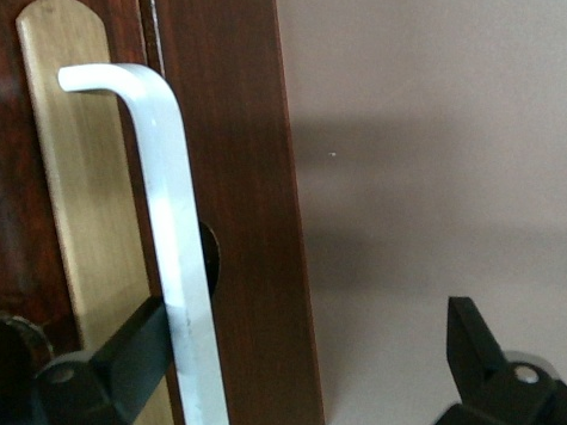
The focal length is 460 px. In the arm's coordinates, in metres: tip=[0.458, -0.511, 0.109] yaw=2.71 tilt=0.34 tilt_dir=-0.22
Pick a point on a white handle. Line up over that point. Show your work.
White handle: at (147, 93)
Spot straight below the gripper: (389, 218)
Error right in the picture ≈ -0.031 m
Error up in the picture ≈ 0.082 m
Picture right, in the arm's axes = (cos(yaw), sin(yaw)) = (cos(2.71), sin(2.71)) = (-0.908, 0.418)
Picture up, in the arm's axes = (-sin(yaw), cos(yaw)) = (-0.418, -0.908)
Move = error right × picture right + error up × picture up = -0.031 × (-0.908, 0.418) + 0.082 × (-0.418, -0.908) = (-0.006, -0.087) m
New position = tip + move = (0.458, -0.511) + (-0.006, -0.087) = (0.452, -0.598) m
Length of the move = √((-0.006)² + (-0.087)²) = 0.087 m
Lined up before the move (within 0.02 m)? 0.087 ≥ 0.02, so no
